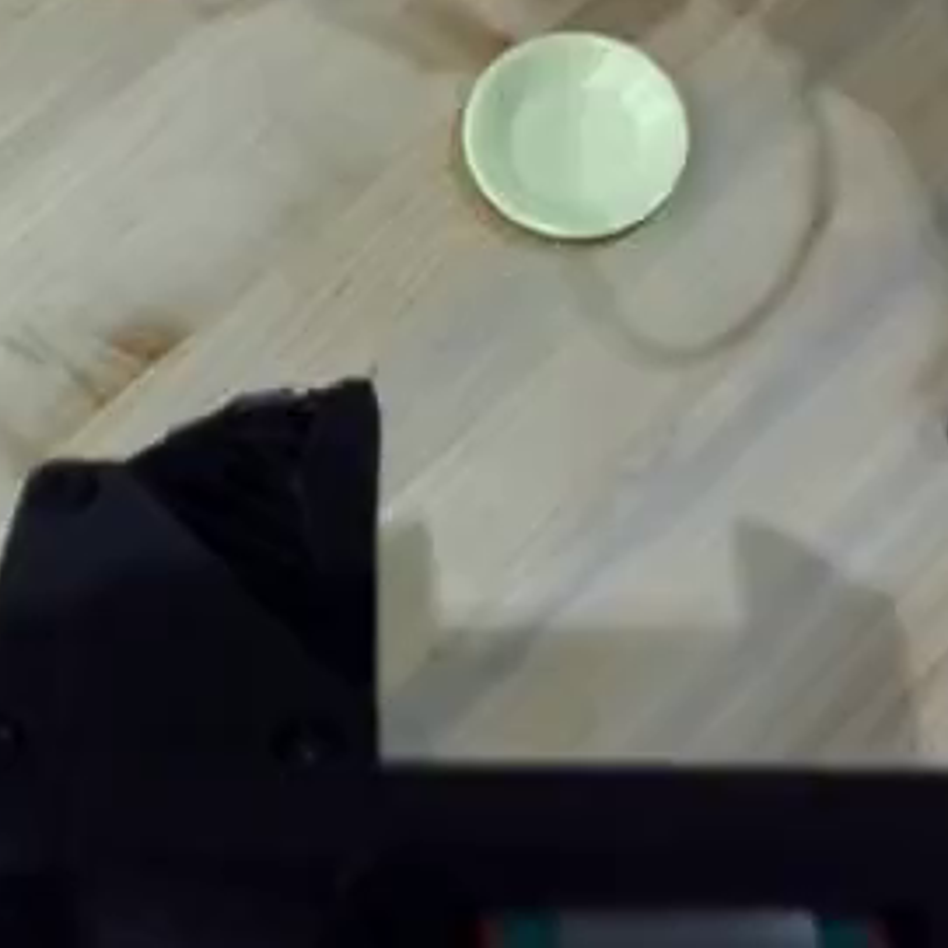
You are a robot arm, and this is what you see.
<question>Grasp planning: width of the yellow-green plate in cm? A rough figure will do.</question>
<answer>Approx. 8 cm</answer>
